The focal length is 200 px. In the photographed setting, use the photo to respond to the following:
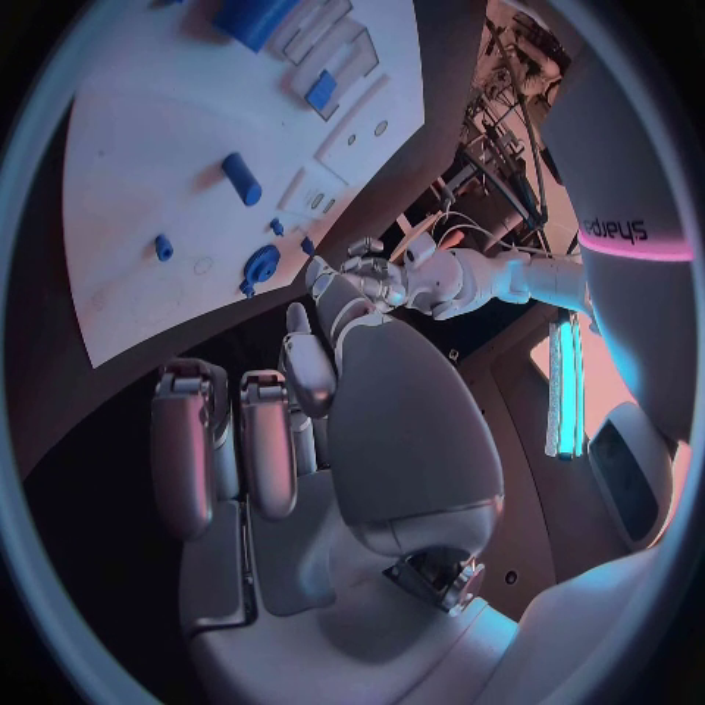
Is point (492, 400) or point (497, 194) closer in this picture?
point (497, 194)

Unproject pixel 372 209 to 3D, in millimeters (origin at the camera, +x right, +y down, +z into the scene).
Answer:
(60, -277, 432)

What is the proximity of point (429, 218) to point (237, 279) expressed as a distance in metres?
1.612

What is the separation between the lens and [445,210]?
3.591 ft

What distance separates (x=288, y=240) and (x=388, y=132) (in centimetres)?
20.1

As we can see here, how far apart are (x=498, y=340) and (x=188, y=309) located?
319.3 cm

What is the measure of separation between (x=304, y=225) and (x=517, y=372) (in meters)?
2.557

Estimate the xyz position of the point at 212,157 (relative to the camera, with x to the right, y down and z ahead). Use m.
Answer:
(-0.102, -0.117, 0.100)

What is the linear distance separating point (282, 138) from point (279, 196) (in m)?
0.066

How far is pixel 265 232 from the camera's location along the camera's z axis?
9.13 inches

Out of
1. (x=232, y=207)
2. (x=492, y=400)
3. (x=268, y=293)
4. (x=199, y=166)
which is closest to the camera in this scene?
(x=199, y=166)

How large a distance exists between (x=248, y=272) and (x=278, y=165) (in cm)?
13.5

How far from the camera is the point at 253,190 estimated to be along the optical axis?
108 mm

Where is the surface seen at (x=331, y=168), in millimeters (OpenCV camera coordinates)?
(-20, -183, 206)

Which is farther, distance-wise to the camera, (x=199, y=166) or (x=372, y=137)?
(x=372, y=137)

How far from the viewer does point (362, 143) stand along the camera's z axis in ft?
0.648

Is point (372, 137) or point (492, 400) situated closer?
point (372, 137)

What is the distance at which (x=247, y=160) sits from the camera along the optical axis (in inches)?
5.08

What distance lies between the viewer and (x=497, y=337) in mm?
2401

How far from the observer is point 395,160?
0.990 ft

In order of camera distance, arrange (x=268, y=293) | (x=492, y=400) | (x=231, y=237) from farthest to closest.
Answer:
(x=492, y=400) > (x=268, y=293) > (x=231, y=237)

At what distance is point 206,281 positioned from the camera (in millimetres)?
206

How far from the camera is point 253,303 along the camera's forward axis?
0.382m
